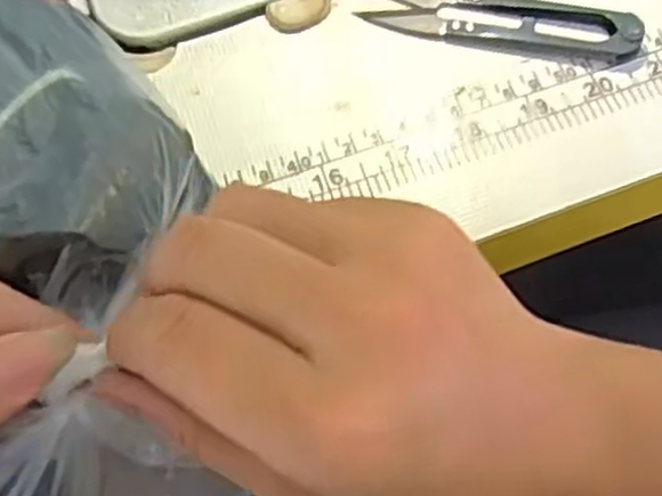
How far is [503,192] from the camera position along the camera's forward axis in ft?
0.93

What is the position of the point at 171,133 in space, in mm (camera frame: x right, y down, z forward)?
(-45, -33, 246)

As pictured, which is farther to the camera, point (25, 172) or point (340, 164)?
point (340, 164)

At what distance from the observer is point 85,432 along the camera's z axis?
0.729ft

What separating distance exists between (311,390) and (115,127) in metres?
0.11

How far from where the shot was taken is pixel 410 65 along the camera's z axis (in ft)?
1.01

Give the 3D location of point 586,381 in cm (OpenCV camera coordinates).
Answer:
(6.2, 3.2, 20.8)

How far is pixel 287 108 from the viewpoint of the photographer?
0.31 metres

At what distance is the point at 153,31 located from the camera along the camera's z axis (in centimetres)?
32.1

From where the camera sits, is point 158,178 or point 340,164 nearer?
point 158,178

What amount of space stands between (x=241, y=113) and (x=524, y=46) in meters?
0.10

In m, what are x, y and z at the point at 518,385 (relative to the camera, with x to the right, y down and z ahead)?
(0.042, 0.031, 0.193)

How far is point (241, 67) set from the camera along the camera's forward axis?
0.31 meters

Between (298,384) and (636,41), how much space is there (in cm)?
19.5

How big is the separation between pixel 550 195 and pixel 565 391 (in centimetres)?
9.6

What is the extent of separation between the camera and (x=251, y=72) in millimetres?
313

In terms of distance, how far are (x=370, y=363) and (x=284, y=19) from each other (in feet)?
0.60

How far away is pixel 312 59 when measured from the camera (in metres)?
0.31

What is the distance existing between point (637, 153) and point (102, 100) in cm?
17.3

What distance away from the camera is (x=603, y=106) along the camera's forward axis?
29.4 cm
